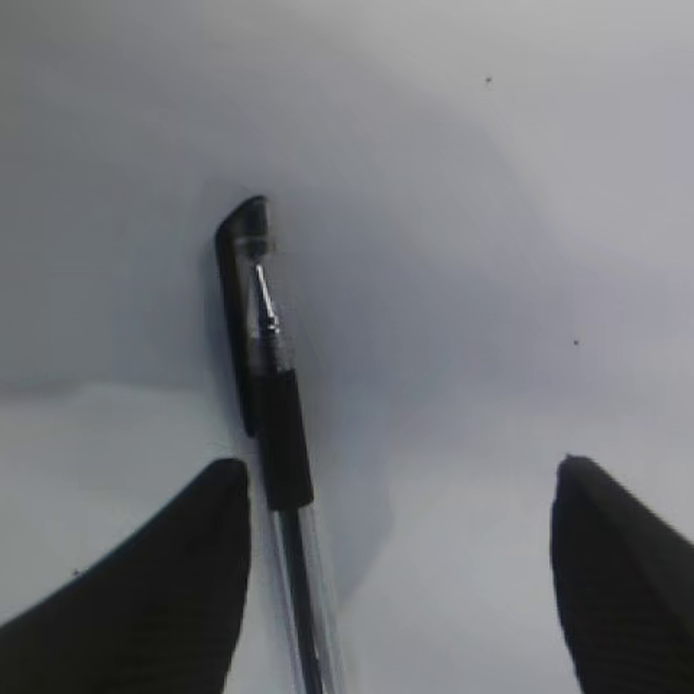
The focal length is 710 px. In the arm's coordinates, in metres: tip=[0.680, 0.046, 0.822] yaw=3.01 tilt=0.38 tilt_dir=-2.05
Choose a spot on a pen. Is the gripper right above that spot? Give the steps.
Pen: at (275, 420)
Spot straight below the gripper: (373, 458)
Offset right in the image ~ -0.023 m
Offset up in the image ~ 0.010 m
Image right, in the arm's axes = (cos(yaw), sin(yaw)) = (cos(3.01), sin(3.01)) = (-0.991, 0.131)
Image up, in the arm's axes = (-sin(yaw), cos(yaw)) = (-0.131, -0.991)
Move = offset right * image right + offset up * image up = -0.023 * (-0.991, 0.131) + 0.010 * (-0.131, -0.991) = (0.021, -0.013) m
Goal = tip + move = (0.680, 0.046) + (0.021, -0.013) = (0.701, 0.033) m
Distance to move = sqrt(0.021**2 + (-0.013)**2) = 0.025 m
Lined up (within 0.02 m)? 0.025 >= 0.02, so no
